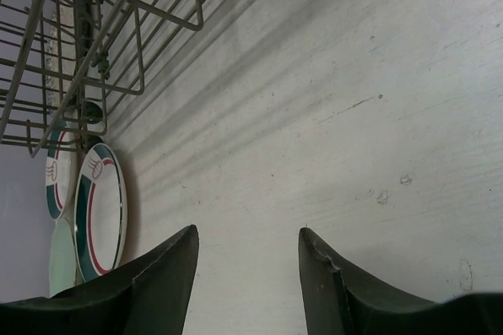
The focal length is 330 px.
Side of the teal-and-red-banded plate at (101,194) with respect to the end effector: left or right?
left
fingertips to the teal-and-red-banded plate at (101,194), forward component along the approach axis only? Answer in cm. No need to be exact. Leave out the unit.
23
